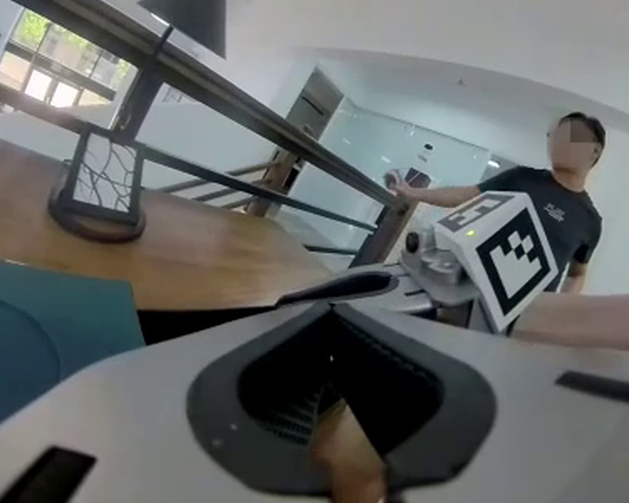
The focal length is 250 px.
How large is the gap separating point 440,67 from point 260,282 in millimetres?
2085

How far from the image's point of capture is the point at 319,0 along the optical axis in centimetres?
215.1

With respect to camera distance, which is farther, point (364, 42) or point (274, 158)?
point (274, 158)

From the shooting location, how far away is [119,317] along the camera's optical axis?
0.476 ft

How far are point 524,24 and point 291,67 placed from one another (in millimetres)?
2642

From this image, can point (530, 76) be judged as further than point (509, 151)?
No

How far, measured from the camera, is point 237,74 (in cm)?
318.3

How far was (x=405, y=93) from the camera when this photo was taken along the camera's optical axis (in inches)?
118.99

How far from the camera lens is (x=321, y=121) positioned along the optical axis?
3.656 meters

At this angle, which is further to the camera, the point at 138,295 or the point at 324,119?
the point at 324,119

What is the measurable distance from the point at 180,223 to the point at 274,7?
13.794ft

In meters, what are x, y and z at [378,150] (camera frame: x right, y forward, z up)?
(0.987, 3.576, 1.527)

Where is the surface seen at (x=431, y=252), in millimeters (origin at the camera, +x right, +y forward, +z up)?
(88, 183, -3)

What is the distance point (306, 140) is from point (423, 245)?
67.1cm

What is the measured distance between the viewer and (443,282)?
0.513 ft

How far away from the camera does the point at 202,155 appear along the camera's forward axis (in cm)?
205.7

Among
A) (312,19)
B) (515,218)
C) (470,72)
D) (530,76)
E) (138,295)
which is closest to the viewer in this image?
(515,218)

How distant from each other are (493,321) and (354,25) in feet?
9.381

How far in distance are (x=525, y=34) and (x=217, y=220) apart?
2.219m

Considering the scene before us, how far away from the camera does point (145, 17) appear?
3.004 m

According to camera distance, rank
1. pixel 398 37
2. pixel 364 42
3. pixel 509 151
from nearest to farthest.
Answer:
pixel 398 37 < pixel 364 42 < pixel 509 151

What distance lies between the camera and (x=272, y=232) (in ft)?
2.194

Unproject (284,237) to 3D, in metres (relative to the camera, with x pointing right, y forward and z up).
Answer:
(-0.082, 0.690, 0.037)
